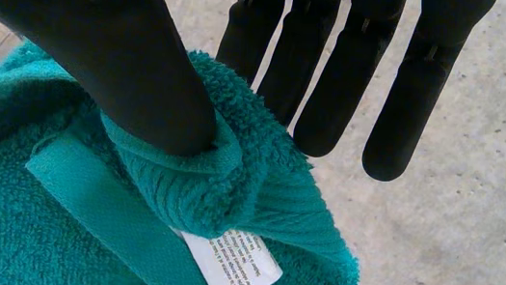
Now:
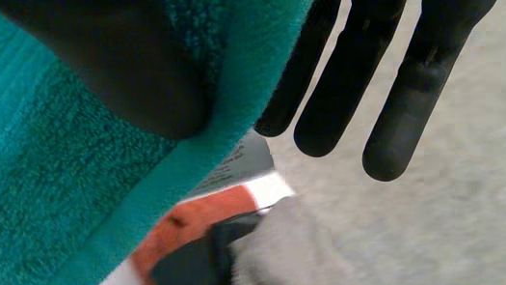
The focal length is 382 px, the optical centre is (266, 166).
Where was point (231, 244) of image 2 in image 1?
out of view
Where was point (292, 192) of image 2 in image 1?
out of view
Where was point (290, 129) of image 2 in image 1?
out of view
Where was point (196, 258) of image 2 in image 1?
out of view
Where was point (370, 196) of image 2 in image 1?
out of view
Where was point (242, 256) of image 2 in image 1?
out of view
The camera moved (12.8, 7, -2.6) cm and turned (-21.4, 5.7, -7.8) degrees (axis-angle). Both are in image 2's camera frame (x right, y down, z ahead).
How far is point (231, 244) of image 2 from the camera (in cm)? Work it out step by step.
Same point in image 1: out of view, so can't triangulate
Depth ≈ 37.5 cm
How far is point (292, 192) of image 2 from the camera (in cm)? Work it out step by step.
Same point in image 1: out of view, so can't triangulate
Depth ≈ 74.3 cm
